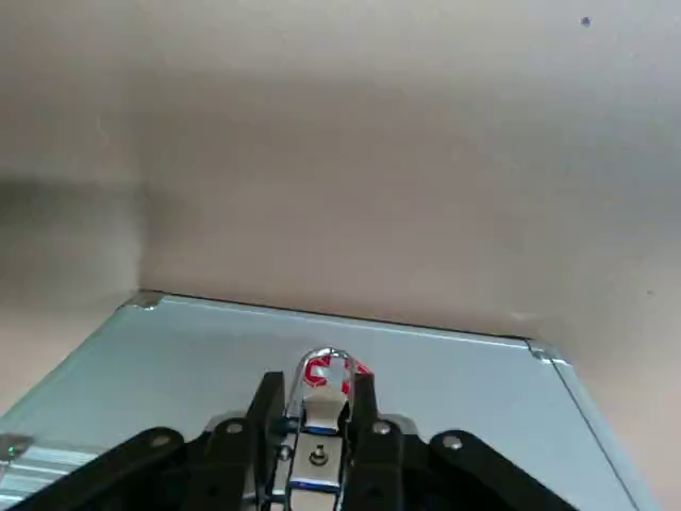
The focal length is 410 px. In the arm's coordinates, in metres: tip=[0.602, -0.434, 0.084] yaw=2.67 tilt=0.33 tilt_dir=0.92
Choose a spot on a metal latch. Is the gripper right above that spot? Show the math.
Metal latch: at (318, 425)
Going straight down, the gripper lands at: (320, 395)
Offset right in the image ≈ 0.000 m
Offset up in the image ≈ -0.001 m
Image right, in the arm's axes = (cos(yaw), sin(yaw)) = (cos(2.67), sin(2.67)) = (-0.891, 0.454)
Image up, in the arm's axes = (-sin(yaw), cos(yaw)) = (-0.454, -0.891)
Move = offset right × image right + offset up × image up = 0.000 × (-0.891, 0.454) + (-0.001) × (-0.454, -0.891) = (0.000, 0.001) m
Goal = tip + move = (0.602, -0.434) + (0.000, 0.001) = (0.602, -0.433) m
Distance to move = √(0.000² + 0.001²) = 0.001 m
Lined up (within 0.02 m)? 0.001 < 0.02, so yes
